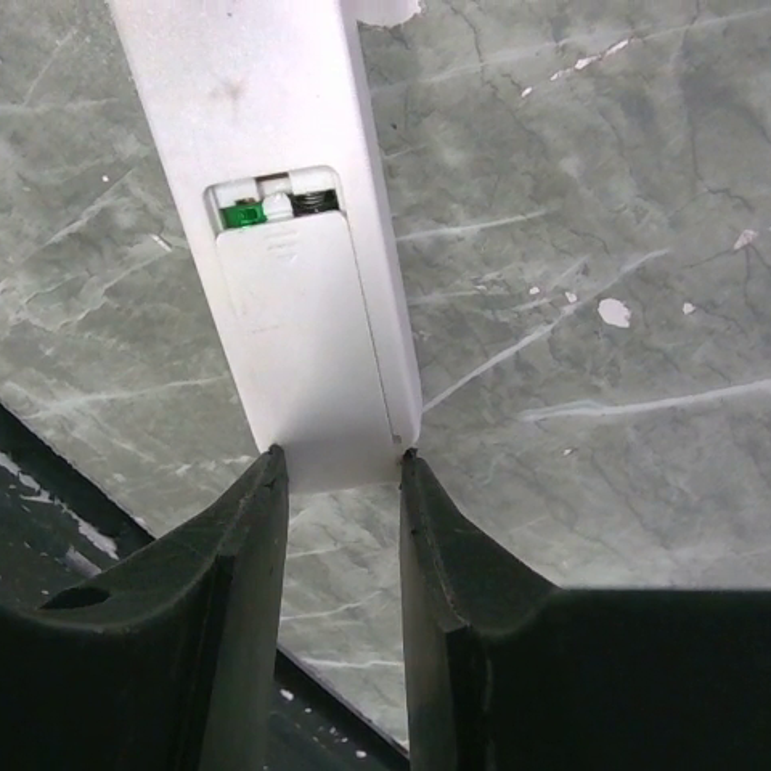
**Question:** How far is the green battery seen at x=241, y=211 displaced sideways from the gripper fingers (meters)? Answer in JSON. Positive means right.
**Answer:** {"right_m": -0.017}

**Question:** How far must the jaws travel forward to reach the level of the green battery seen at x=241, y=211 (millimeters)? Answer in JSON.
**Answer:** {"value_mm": 18}

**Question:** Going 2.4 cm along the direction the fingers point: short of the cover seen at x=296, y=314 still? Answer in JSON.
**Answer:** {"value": false}

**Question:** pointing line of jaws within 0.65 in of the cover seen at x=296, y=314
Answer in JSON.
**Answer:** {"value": false}

